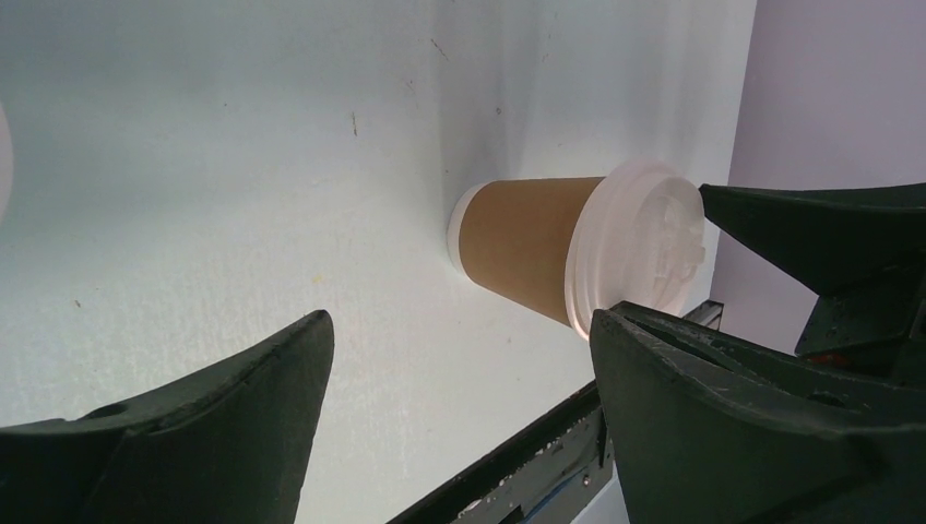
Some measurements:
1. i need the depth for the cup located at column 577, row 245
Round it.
21cm.
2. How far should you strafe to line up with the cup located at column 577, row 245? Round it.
5cm right.
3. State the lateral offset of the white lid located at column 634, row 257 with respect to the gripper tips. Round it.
8cm right.
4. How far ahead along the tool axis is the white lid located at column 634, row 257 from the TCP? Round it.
6cm.
